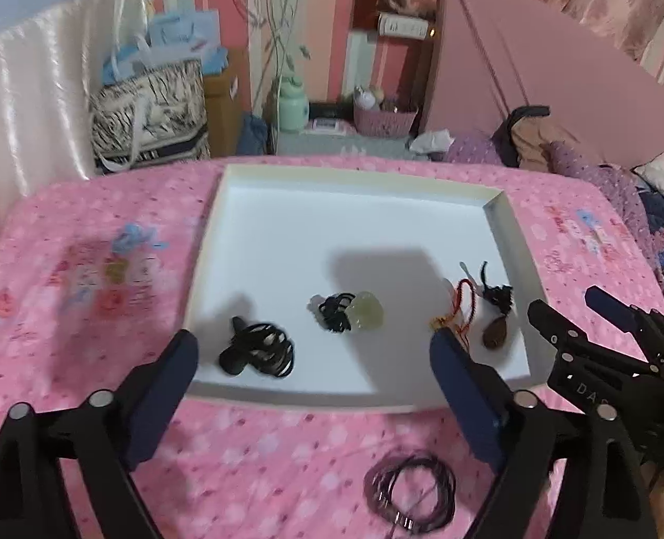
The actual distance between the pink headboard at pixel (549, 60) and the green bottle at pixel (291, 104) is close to eighty-seven centimetres.
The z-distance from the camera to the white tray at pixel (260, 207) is thirty-three centimetres.
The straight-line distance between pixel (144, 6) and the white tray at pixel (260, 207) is eighty centimetres.
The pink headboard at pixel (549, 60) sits seventy-one centimetres from the camera.
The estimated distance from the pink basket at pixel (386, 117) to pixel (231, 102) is forty-five centimetres.
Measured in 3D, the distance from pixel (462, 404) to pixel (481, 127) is one hundred four centimetres.
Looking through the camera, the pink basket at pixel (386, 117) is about eighty-eight centimetres away.
